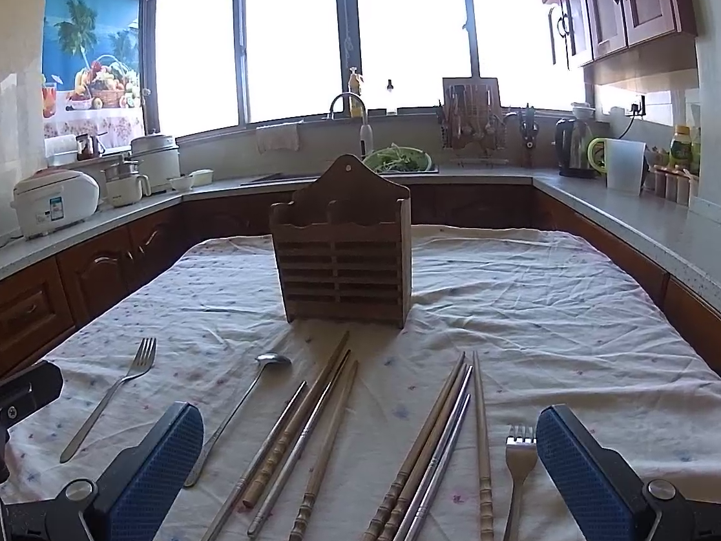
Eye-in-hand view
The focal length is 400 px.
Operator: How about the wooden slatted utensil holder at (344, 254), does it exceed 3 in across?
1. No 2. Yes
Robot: 2
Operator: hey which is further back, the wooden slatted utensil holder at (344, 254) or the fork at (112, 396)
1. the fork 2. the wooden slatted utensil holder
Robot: 2
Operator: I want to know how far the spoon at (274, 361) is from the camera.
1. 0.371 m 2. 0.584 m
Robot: 1
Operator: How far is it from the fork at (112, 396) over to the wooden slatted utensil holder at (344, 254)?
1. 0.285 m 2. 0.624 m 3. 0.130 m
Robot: 1
